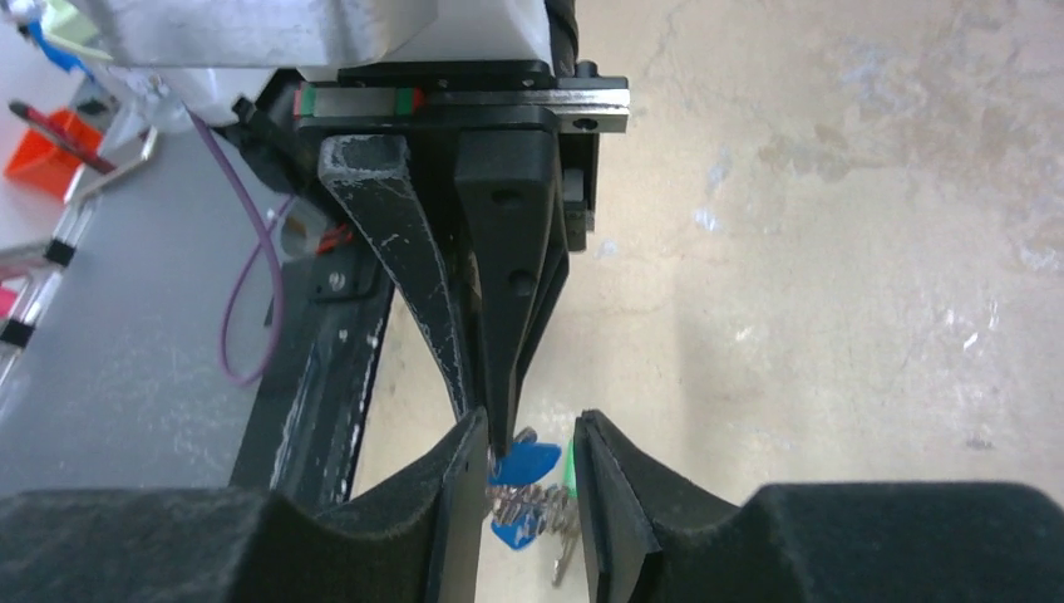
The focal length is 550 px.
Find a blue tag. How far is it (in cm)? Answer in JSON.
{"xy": [530, 461], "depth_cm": 20.4}
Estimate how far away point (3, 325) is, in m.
0.62
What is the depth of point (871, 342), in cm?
29.4
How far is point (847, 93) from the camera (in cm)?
36.6
